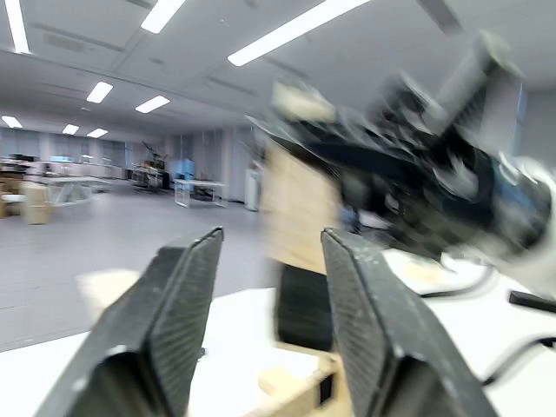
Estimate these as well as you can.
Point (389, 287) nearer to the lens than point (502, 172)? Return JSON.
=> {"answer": true}
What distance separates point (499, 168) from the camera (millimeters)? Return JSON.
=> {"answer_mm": 155}
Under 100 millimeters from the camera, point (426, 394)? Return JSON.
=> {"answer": true}
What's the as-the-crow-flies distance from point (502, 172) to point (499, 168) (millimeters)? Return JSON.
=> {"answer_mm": 4}
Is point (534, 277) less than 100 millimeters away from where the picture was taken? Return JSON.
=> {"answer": false}
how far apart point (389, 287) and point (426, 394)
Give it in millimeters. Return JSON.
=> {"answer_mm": 21}
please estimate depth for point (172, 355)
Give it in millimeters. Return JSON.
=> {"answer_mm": 60}
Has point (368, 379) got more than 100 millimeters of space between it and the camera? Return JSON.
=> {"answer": false}
